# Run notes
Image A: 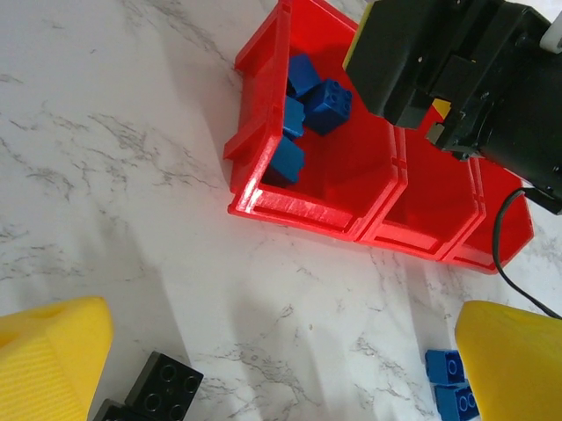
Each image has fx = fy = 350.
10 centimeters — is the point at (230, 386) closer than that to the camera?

nope

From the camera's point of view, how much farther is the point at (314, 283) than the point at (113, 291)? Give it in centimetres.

8.9

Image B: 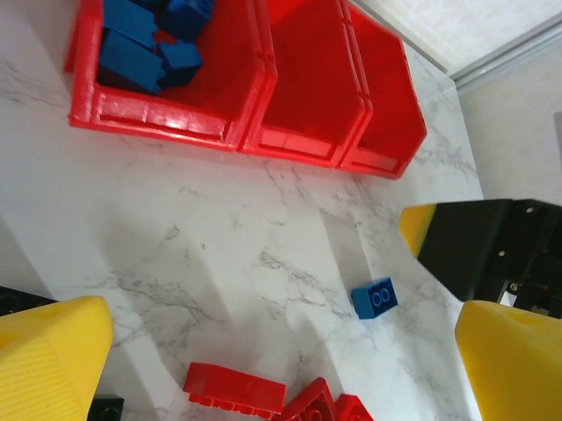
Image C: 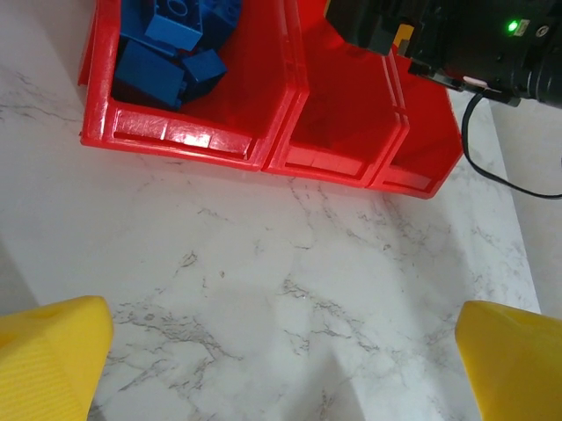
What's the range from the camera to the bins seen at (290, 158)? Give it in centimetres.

27.0

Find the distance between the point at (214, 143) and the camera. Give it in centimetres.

22.8

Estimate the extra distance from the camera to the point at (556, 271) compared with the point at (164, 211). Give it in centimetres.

38.5

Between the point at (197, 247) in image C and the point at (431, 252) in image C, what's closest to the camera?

point at (197, 247) in image C

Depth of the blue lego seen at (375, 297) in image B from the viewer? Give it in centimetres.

35.9

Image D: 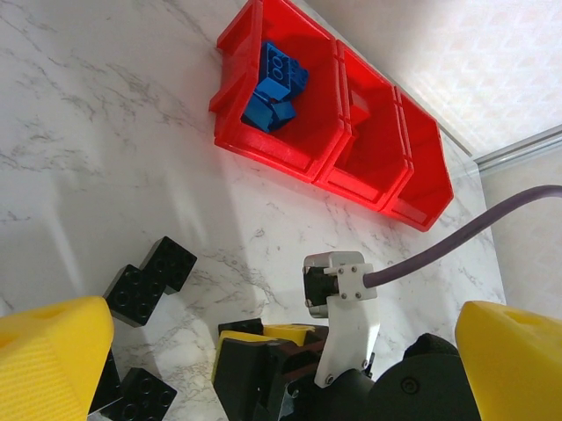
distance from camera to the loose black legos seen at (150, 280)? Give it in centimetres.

24.1

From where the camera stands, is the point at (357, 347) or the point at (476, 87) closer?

point at (357, 347)

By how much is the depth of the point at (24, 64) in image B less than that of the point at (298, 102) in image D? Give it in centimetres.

19.1

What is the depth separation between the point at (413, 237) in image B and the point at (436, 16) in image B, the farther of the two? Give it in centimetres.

43.4

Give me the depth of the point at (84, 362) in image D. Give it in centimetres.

8.1

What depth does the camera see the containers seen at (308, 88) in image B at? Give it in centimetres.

37.6

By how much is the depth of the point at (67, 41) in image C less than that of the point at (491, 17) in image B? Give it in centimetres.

43.1

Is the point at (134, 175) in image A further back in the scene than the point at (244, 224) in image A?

nope

